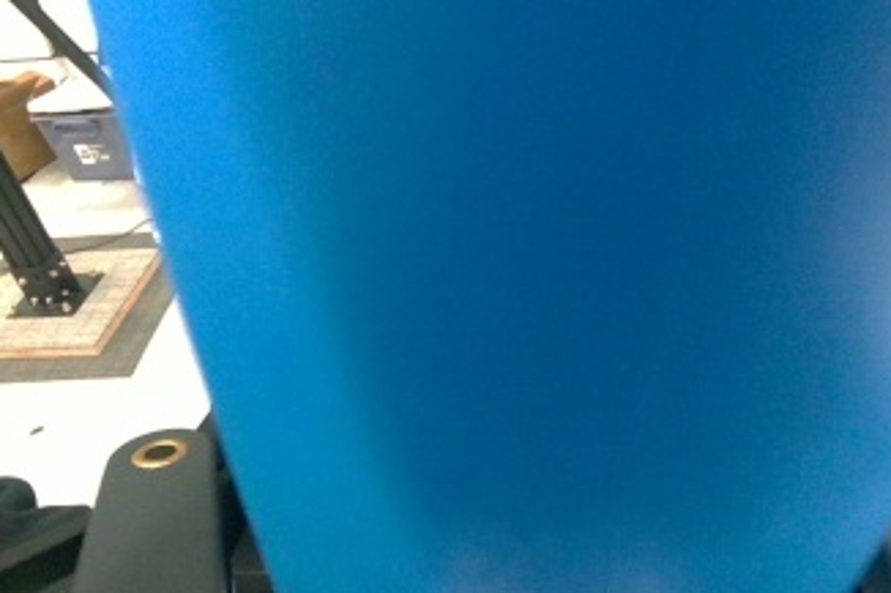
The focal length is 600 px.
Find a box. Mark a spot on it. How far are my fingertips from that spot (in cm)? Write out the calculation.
Where the fingertips would meet: pixel (480, 342), depth ≈ 11.2 cm
Box: pixel (75, 116), depth ≈ 230.7 cm
Ahead = object depth - fingertip depth = 230.7 - 11.2 = 219.5 cm
Right of the fingertips ≈ -141.0 cm
Down from the fingertips ≈ -75.7 cm
Distance = sqrt(ahead^2 + right^2 + down^2) = sqrt(219.5^2 + (-141.0)^2 + (-75.7)^2) = 271.6 cm
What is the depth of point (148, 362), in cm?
144.2
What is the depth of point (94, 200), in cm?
222.0
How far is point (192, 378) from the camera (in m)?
1.388
